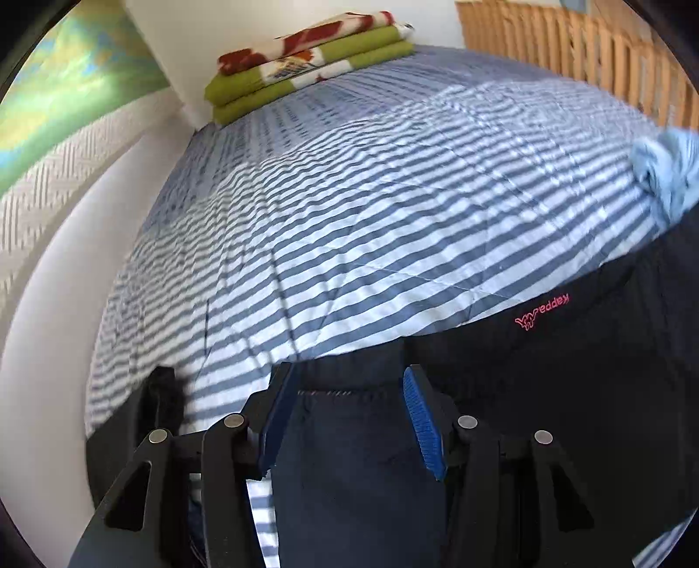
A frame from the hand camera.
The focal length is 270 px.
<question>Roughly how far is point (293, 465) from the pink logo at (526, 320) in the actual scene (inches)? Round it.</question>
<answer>Looks like 7 in.</answer>
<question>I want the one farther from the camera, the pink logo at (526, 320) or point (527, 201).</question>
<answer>Point (527, 201), it's more distant.</answer>
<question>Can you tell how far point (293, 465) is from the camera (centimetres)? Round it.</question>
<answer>About 16 cm.</answer>
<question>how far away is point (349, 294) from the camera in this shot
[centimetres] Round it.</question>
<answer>Estimated at 23 cm.</answer>
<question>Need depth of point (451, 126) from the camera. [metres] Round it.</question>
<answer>It's 0.32 m away.</answer>
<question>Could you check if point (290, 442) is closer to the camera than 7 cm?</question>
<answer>nope</answer>
